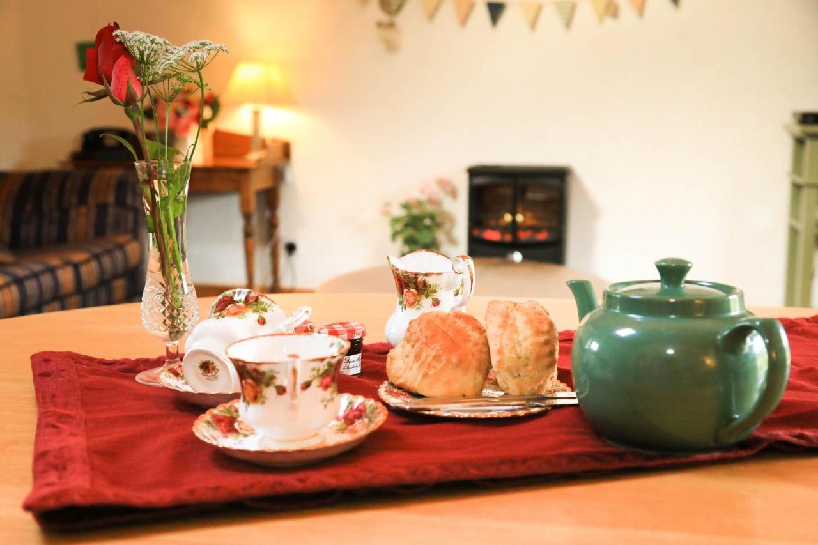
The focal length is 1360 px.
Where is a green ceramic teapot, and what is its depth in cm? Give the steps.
Position in the image: (675, 361)
Edges: (574, 345), (785, 381)
Apparent span = sqrt((785 - 574)^2 + (381 - 345)^2) = 214 px
True span ≈ 15.9 cm
Depth = focal length * true span / apparent span = 1360 * 15.9 / 214 = 101.0 cm
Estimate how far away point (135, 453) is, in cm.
104.3
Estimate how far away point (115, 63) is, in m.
1.17
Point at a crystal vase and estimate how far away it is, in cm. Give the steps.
Position in the image: (167, 259)
Edges: (157, 383), (165, 160)
Apparent span = sqrt((165 - 157)^2 + (383 - 160)^2) = 223 px
True span ≈ 20.4 cm
Depth = focal length * true span / apparent span = 1360 * 20.4 / 223 = 124.4 cm
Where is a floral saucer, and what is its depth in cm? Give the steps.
Position in the image: (294, 451)
Edges: (196, 436), (379, 426)
Apparent span = sqrt((379 - 196)^2 + (436 - 426)^2) = 183 px
True span ≈ 14.0 cm
Depth = focal length * true span / apparent span = 1360 * 14.0 / 183 = 104.0 cm
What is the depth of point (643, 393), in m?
1.01
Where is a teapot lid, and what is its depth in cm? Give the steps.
Position in the image: (674, 294)
Edges: (604, 294), (742, 296)
Apparent span = sqrt((742 - 604)^2 + (296 - 294)^2) = 138 px
True span ≈ 10.5 cm
Depth = focal length * true span / apparent span = 1360 * 10.5 / 138 = 103.5 cm
